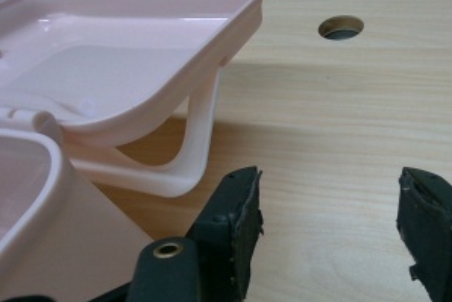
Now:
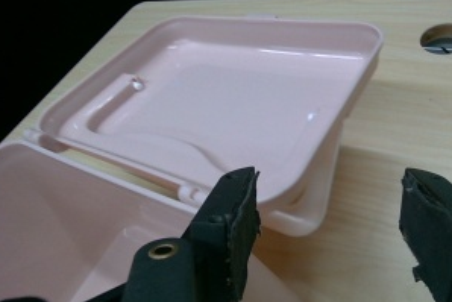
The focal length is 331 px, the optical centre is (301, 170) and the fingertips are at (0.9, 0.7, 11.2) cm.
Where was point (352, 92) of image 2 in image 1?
[221, 33]
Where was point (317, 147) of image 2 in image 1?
[171, 78]
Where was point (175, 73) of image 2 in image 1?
[45, 46]
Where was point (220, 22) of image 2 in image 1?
out of view
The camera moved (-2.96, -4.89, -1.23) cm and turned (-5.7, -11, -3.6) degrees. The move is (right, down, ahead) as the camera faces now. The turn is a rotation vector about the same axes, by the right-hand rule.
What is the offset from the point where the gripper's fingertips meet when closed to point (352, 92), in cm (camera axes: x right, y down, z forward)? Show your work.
In image 1: (221, 33)
Lens distortion: small
With the camera's turn undone = (221, 33) rotated by (5.7, 11, 3.6) degrees = (294, -6)
Shift in y = -6 - 92 = -98 px
Pixels from centre = -6 - 170 = -176 px
Depth = (focal length * move down - pixels from centre * move ahead) / shift = (331 * (-4.89) - (-176) * (-1.23)) / (-98) = (-1618.59 - 216.48) / (-98) = -1835.07 / (-98) = 18.7 cm
Right of the camera = (x - centre x) * depth / focal length = (352 - 301) * 18.7 / 331 = 2.9 cm
Down from the camera = (y - centre y) * depth / focal length = (92 - 170) * 18.7 / 331 = -4.4 cm
Offset = (right, down, depth) - fingertips = (2.9, -4.4, 18.7) - (0.9, 0.7, 11.2) = (2.0, -5.1, 7.5) cm
If I closed now, would that point be between the fingertips? no
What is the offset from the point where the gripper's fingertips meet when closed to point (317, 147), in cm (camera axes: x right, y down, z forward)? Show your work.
In image 1: (171, 78)
Lens distortion: small
With the camera's turn undone = (171, 78) rotated by (5.7, 11, 3.6) degrees = (244, 41)
Shift in y = 41 - 147 = -106 px
Pixels from centre = 41 - 170 = -129 px
Depth = (focal length * move down - pixels from centre * move ahead) / shift = (331 * (-4.89) - (-129) * (-1.23)) / (-106) = (-1618.59 - 158.67) / (-106) = -1777.26 / (-106) = 16.8 cm
Right of the camera = (x - centre x) * depth / focal length = (317 - 301) * 16.8 / 331 = 0.8 cm
Down from the camera = (y - centre y) * depth / focal length = (147 - 170) * 16.8 / 331 = -1.2 cm
Offset = (right, down, depth) - fingertips = (0.8, -1.2, 16.8) - (0.9, 0.7, 11.2) = (-0.1, -1.9, 5.6) cm
If I closed now, would that point be between the fingertips? no
